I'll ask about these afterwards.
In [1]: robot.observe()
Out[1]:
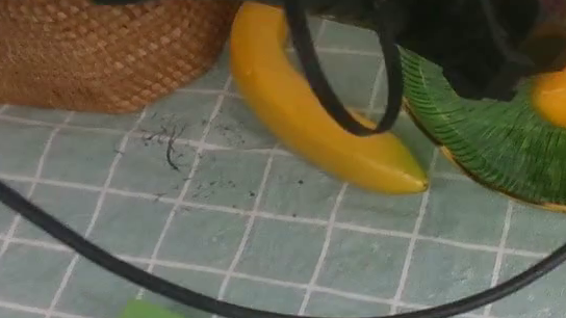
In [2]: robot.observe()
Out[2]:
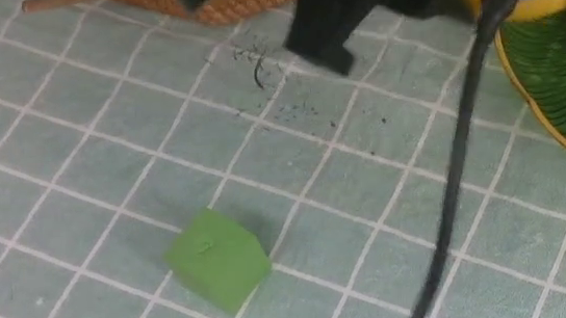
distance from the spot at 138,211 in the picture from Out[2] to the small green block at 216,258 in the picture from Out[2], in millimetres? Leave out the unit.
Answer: 86
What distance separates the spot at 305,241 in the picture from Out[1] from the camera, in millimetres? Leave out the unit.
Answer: 526
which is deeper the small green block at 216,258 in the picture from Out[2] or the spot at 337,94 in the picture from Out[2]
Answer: spot at 337,94 in the picture from Out[2]
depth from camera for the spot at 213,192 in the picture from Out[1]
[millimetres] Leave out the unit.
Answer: 563
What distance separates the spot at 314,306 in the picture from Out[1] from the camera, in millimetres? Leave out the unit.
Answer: 501
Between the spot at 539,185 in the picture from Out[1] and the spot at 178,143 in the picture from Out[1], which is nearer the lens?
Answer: spot at 539,185 in the picture from Out[1]
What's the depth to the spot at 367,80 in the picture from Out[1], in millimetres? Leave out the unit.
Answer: 576
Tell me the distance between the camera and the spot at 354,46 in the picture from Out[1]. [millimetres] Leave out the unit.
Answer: 595
